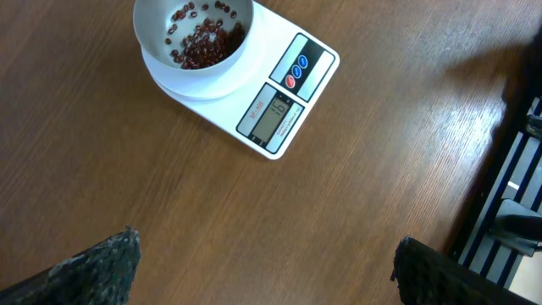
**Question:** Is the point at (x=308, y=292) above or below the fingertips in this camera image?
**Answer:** In the camera image, the point at (x=308, y=292) is below the fingertips.

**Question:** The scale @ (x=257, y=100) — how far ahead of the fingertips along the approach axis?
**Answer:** 24.6 cm or so.

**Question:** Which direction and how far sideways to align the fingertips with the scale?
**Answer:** Maybe 1.7 cm to the left.

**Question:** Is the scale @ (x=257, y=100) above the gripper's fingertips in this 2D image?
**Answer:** Yes.

